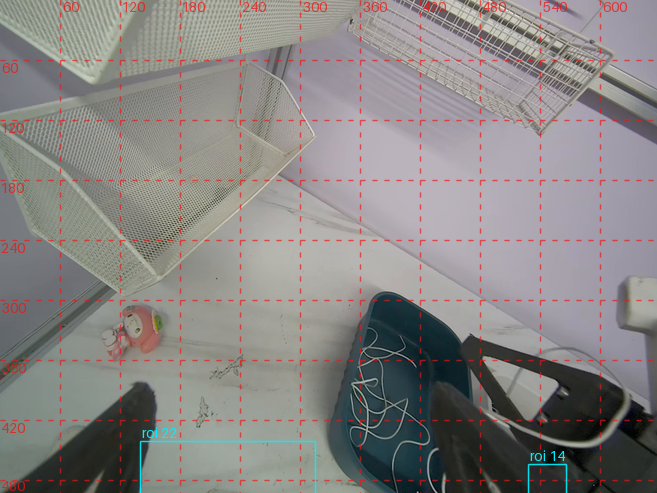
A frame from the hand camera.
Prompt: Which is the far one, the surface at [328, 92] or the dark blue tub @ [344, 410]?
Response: The surface at [328, 92].

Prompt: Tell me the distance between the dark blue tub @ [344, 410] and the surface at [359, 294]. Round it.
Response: 23 centimetres.

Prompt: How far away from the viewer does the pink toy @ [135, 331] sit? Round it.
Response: 29 centimetres.

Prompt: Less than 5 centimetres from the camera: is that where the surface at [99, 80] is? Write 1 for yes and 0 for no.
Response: 0

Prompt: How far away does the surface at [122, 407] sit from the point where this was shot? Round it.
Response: 7 centimetres.

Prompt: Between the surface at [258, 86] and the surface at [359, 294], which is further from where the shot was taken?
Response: The surface at [359, 294].

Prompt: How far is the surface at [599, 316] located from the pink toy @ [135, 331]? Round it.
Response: 85 centimetres.

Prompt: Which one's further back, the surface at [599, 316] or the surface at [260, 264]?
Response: The surface at [599, 316].

